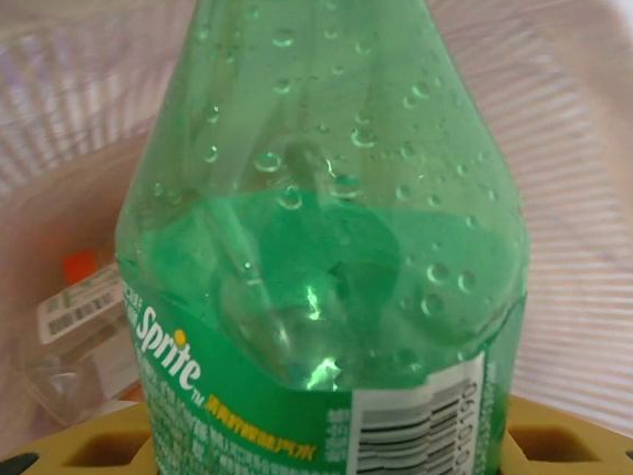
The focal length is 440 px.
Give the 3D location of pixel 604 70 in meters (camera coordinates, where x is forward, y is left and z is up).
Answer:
(0.149, -0.100, 0.058)

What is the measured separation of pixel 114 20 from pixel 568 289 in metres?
0.201

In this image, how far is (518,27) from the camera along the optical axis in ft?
0.480

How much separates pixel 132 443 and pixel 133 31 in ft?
0.280

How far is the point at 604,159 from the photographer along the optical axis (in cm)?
16.4

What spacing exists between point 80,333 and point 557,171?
0.718ft

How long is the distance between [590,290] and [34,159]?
0.713 ft

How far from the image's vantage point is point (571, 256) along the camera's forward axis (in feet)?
0.618

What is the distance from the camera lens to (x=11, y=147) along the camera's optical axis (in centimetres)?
11.5

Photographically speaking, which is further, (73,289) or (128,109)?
(73,289)

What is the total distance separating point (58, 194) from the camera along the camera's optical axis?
0.168 metres

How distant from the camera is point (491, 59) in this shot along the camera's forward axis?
0.160m

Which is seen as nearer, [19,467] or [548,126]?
[19,467]

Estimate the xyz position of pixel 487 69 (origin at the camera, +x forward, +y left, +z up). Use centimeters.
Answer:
(16.4, -6.5, 6.4)

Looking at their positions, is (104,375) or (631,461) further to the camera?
(104,375)

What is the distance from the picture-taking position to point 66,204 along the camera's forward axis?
0.607 ft

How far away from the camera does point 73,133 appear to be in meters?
0.128

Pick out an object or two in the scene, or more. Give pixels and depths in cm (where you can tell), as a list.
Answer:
- Sprite bottle (324, 255)
- orange-capped bottle (81, 331): 19.7 cm
